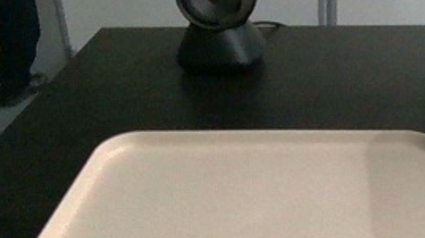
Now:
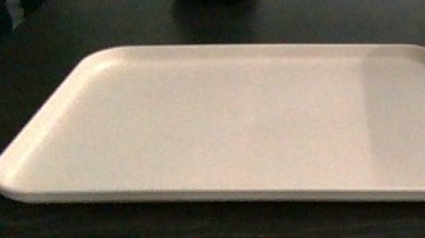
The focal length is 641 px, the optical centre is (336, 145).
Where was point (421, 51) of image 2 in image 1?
[421, 137]
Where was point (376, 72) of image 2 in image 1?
[379, 160]
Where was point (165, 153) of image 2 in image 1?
out of view
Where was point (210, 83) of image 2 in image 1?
[220, 172]
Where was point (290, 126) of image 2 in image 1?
[298, 223]
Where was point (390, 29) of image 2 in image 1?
[393, 107]
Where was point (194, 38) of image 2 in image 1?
[203, 118]
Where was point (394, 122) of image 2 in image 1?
[396, 220]
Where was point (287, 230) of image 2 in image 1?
out of view
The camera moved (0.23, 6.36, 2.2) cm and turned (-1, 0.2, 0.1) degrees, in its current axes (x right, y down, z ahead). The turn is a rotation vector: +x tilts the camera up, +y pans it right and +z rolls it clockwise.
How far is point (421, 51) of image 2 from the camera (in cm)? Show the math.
Same point in image 1: (421, 137)
Lens distortion: small
Corrected for the turn = (421, 137) rotated by (1, -0.2, -0.1) degrees = (419, 126)
Parallax in y = 126 - 51 = 75 px
Pixels from centre = 126 - 145 = -19 px
Depth = (focal length * move down - pixels from centre * move ahead) / parallax = (641 * 6.36 - (-19) * 2.2) / 75 = (4076.76 - (-41.8)) / 75 = 4118.56 / 75 = 54.9 cm
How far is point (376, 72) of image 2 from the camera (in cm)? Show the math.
Same point in image 1: (379, 160)
Lens distortion: small
Corrected for the turn = (379, 160) rotated by (1, -0.2, -0.1) degrees = (377, 149)
Parallax in y = 149 - 72 = 77 px
Pixels from centre = 149 - 145 = 4 px
Depth = (focal length * move down - pixels from centre * move ahead) / parallax = (641 * 6.36 - 4 * 2.2) / 77 = (4076.76 - 8.8) / 77 = 4067.96 / 77 = 52.8 cm
